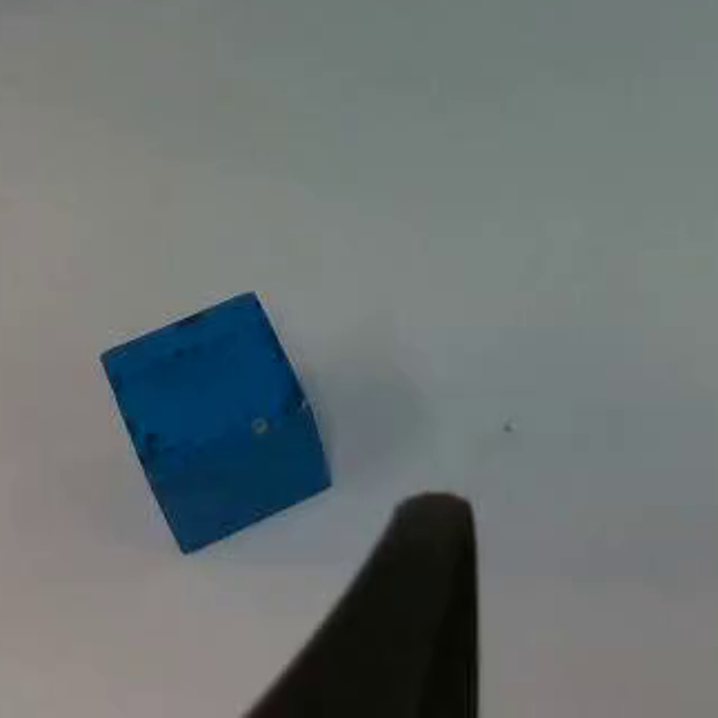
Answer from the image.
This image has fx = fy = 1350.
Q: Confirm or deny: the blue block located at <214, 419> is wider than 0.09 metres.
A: no
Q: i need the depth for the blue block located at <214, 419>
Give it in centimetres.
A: Estimated at 40 centimetres.
